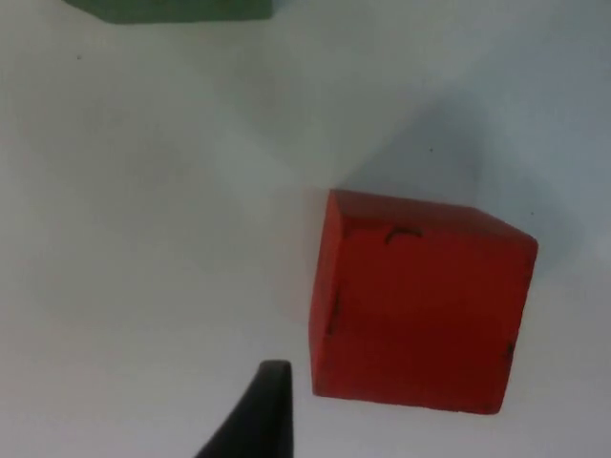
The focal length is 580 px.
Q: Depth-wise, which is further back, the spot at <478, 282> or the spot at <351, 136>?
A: spot at <351, 136>
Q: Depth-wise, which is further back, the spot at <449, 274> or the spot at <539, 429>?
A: spot at <539, 429>
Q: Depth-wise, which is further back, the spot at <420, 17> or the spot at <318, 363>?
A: spot at <420, 17>
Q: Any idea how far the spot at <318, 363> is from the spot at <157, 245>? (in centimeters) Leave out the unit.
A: 7.3
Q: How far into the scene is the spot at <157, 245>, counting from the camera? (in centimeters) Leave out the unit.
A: 19.2
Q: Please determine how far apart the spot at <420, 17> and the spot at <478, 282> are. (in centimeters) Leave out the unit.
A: 8.7
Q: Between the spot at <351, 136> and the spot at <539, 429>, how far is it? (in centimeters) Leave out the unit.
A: 12.3
